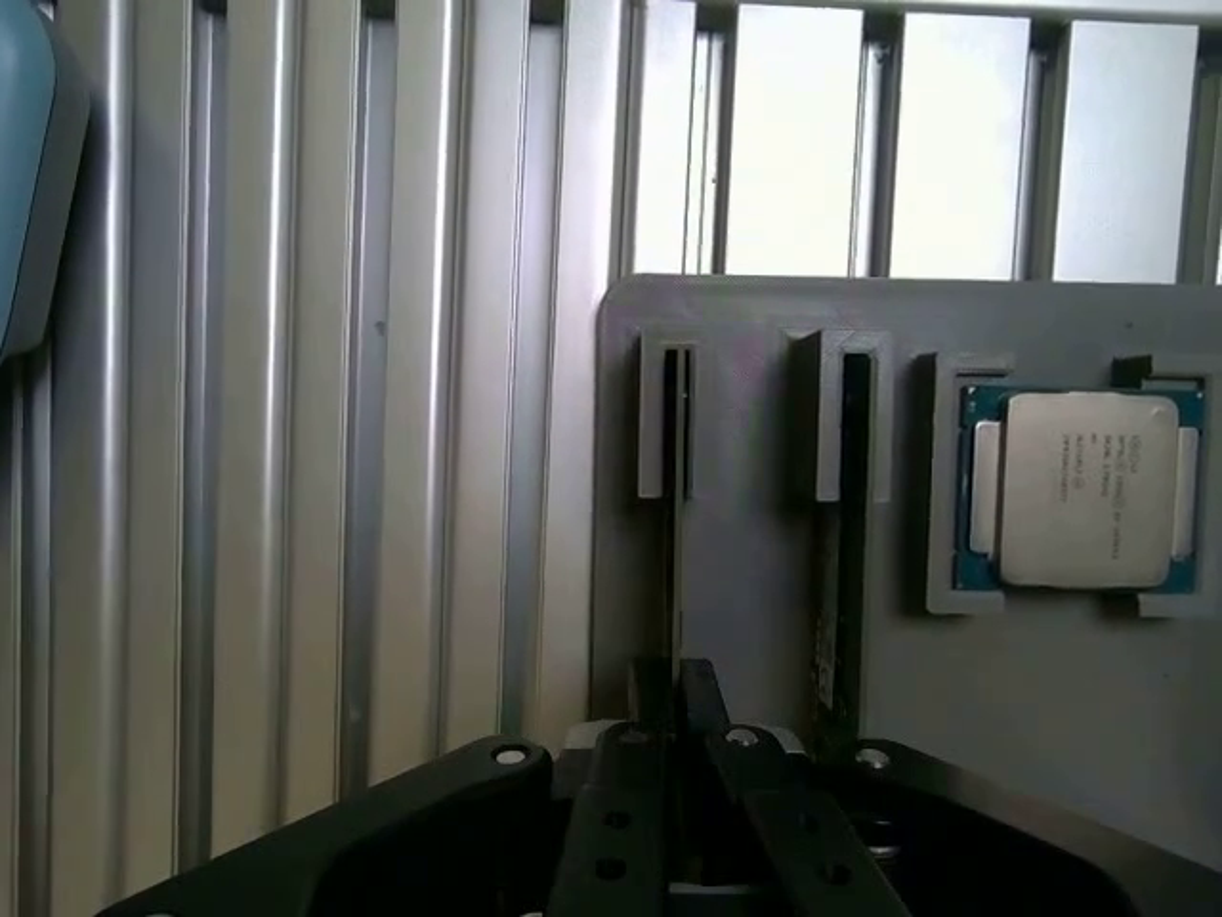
If this photo were mirrored by mistake, on which side of the processor chip @ (1081,490) would the ram appear, right or left?
Right
Which way, rightward or leftward in the camera's view, must the ram be slid to knock into the processor chip @ (1081,490)?
Rightward
